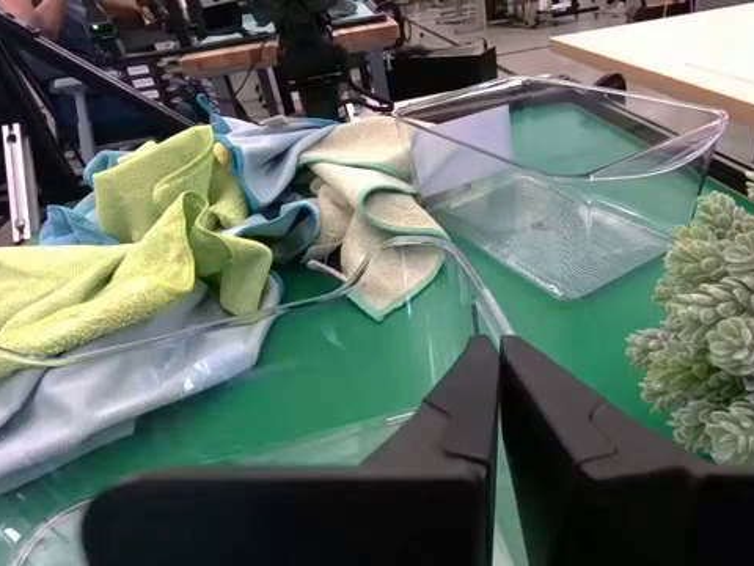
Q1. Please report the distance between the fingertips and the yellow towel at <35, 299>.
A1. From the fingertips, the distance to the yellow towel at <35, 299> comes to 14.1 inches.

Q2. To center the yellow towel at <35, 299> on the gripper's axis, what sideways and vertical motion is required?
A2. In the end effector's frame, pointing the fingers straight at the yellow towel at <35, 299> calls for a shift of 11.1 inches left and 2.8 inches down.

